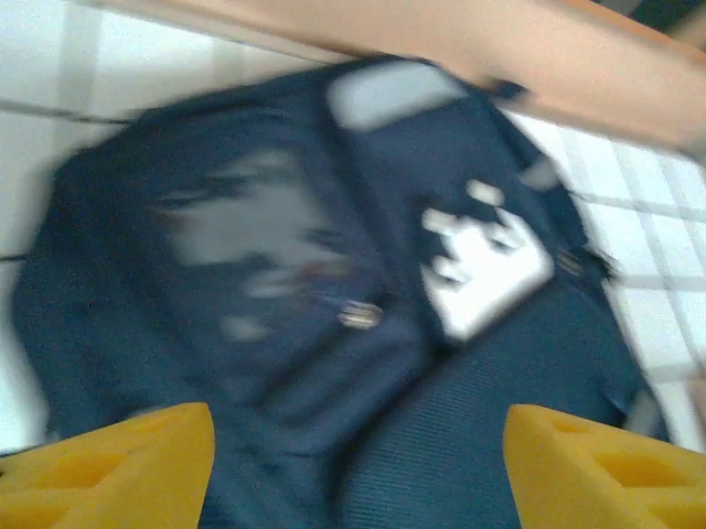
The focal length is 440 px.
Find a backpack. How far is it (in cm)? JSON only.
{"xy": [334, 254], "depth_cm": 26.7}
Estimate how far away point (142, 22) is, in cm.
32.3
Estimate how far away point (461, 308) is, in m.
0.282
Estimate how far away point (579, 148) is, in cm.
52.4
